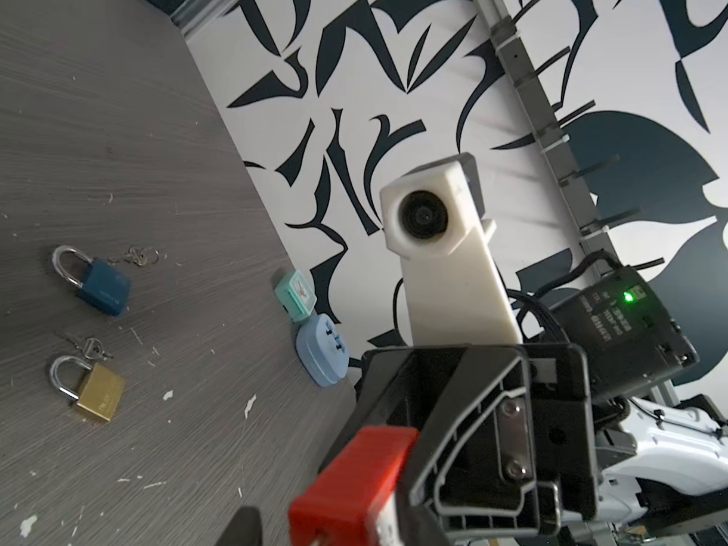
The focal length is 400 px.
the blue padlock located at [103, 285], width
Measure in meters. A rough figure will do.
0.04
What's the as-the-crow-flies distance from the brass padlock located at [99, 395] to the blue padlock located at [103, 285]? Measure in meters. A rough figure will do.
0.09
